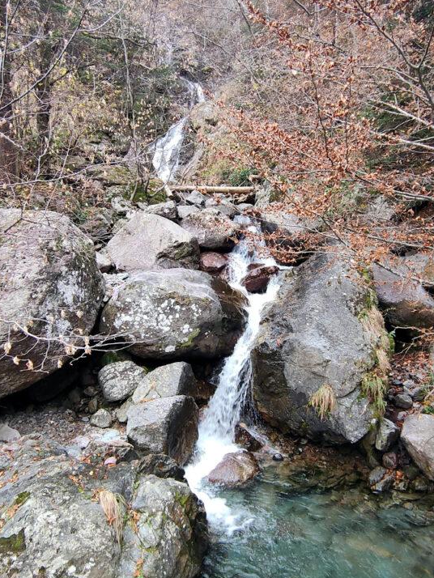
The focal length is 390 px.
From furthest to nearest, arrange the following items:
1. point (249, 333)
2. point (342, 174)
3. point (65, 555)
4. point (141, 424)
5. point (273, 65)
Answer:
point (273, 65)
point (249, 333)
point (141, 424)
point (342, 174)
point (65, 555)

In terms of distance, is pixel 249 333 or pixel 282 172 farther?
pixel 249 333

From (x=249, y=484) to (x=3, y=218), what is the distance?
518 centimetres

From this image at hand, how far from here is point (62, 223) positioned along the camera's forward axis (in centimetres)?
624

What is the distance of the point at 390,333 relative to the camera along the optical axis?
6.28 m

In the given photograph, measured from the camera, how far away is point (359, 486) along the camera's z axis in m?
5.05

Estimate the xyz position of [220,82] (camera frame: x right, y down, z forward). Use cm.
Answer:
(18, -968, 1757)

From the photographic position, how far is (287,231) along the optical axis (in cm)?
803

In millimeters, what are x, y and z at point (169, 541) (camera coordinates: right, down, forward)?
(-414, 2221, 3541)

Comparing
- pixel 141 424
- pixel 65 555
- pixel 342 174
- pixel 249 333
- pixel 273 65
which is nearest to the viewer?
pixel 65 555

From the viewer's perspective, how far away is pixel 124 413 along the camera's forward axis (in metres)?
5.63

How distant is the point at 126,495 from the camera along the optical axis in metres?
3.72

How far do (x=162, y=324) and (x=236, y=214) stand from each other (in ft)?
16.7

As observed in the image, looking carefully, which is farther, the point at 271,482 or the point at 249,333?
the point at 249,333

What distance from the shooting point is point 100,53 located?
1164 centimetres

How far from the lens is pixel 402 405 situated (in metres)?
5.55

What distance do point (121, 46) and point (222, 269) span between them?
836 centimetres

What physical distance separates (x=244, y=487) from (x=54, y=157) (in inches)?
318

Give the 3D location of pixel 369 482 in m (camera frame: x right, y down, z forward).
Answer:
(1.96, 2.47, 5.02)

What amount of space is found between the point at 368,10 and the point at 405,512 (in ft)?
17.7

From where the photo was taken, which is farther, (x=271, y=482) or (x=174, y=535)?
(x=271, y=482)

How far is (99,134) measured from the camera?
1281cm

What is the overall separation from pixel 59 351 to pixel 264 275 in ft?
14.2
